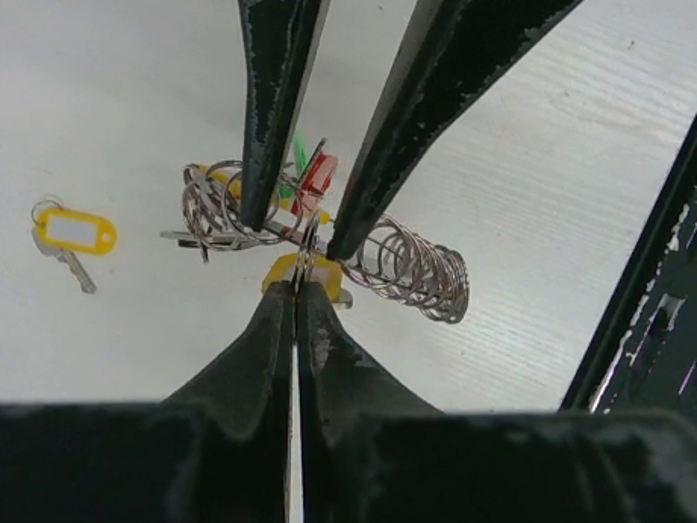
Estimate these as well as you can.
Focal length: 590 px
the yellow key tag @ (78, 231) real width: 2.4 centimeters.
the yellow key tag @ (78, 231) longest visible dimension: 4.8 centimeters.
